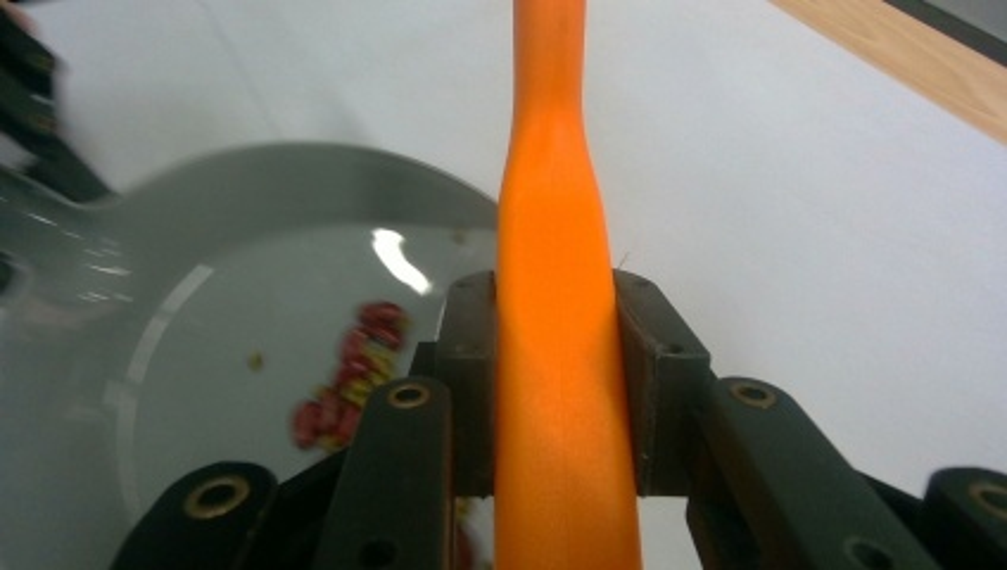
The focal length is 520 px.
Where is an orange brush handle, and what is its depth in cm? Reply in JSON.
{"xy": [564, 492], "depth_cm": 7.5}
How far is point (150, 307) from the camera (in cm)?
20.5
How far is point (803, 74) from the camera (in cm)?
27.8
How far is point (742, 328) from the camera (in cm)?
20.2
